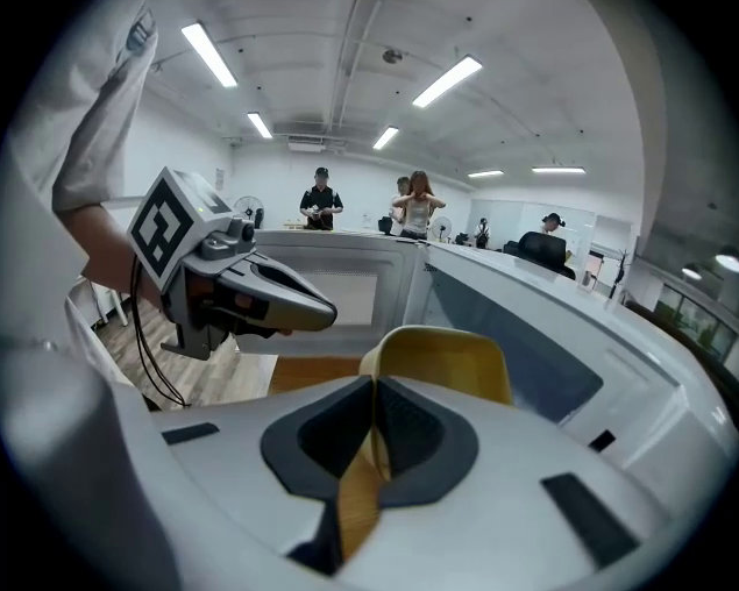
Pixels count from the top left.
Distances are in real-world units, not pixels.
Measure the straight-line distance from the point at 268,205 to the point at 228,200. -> about 1.29 m
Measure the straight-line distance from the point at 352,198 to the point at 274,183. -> about 2.35 m
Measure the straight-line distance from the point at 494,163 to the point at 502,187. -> about 0.82 m
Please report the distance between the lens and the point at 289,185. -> about 4.30 m
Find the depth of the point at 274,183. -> about 4.17 m
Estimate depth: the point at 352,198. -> about 4.85 m
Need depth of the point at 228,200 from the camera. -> about 4.01 m
